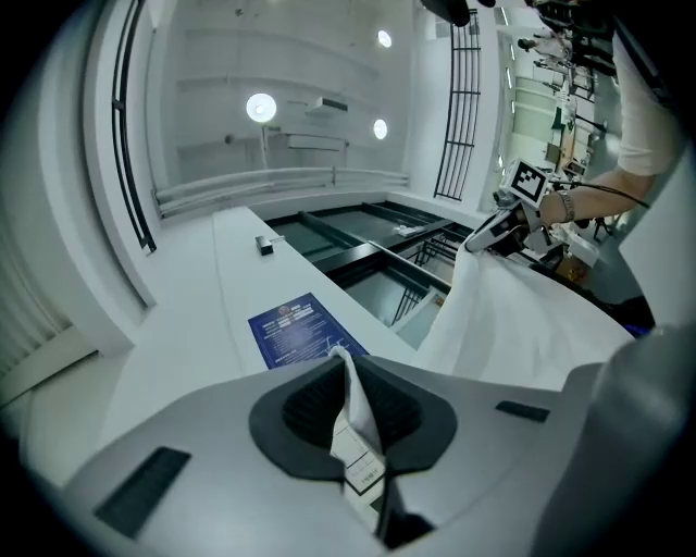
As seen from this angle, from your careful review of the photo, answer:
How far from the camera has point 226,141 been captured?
7.318ft

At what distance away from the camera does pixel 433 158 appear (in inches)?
148.75

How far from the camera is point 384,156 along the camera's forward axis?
4.202 m

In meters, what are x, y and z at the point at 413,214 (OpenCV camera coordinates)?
(1.676, -1.472, 3.734)

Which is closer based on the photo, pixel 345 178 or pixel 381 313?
pixel 381 313

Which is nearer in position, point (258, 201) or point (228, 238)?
point (228, 238)

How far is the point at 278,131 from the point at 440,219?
3.948 metres

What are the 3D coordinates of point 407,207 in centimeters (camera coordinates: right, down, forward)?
(159.0, -173.9, 391.2)

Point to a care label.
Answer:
[352,435]

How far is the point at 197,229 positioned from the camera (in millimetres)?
1504

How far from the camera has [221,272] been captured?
33.85 inches

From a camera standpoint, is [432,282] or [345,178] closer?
[432,282]

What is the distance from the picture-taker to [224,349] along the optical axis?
0.492 m

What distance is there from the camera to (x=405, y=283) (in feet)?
5.130

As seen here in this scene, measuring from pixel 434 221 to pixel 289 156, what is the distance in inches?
136.62

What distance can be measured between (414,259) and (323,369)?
1.992 meters

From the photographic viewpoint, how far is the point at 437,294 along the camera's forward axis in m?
1.349

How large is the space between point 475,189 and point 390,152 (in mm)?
2655
